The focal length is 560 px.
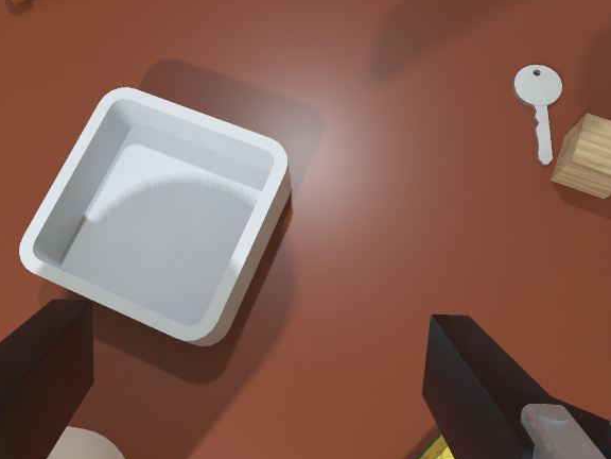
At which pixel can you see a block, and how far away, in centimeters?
(597, 156), 26.6 centimeters

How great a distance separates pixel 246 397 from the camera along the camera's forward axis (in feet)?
0.875

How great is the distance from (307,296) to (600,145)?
156 mm

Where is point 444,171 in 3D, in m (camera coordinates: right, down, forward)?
(0.073, -0.030, 0.295)

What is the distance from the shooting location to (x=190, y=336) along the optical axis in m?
0.244

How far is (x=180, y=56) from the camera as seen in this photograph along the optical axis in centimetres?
32.0

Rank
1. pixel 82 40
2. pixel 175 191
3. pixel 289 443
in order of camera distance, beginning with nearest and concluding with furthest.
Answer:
pixel 289 443
pixel 175 191
pixel 82 40

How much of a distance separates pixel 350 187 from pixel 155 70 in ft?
0.437

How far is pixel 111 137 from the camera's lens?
0.289 m

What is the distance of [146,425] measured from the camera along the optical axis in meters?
0.265

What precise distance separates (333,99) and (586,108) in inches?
5.25

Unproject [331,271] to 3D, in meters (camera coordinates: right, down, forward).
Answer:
(0.013, 0.021, 0.282)

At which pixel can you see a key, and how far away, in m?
[539,100], 0.301 m

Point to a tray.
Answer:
(160, 215)

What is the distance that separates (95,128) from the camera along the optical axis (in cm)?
27.3

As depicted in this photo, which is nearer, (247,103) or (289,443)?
(289,443)

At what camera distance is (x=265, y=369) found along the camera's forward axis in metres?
0.270

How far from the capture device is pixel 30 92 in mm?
317

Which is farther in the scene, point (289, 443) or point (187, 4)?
point (187, 4)

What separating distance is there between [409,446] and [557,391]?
0.237ft
